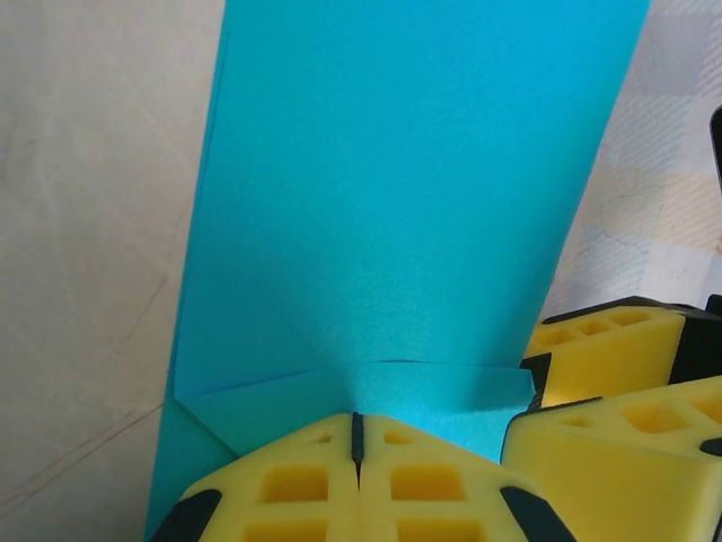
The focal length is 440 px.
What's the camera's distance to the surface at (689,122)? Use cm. I'd say 23.3 cm.
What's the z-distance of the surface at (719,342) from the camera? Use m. I'd estimate 0.127 m.
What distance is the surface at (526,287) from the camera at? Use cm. It's roughly 12.8 cm from the lens.
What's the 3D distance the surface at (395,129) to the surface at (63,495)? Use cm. roughly 7.3 cm
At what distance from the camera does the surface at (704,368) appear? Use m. 0.128 m.
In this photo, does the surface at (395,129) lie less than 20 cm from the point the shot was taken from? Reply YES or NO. YES.
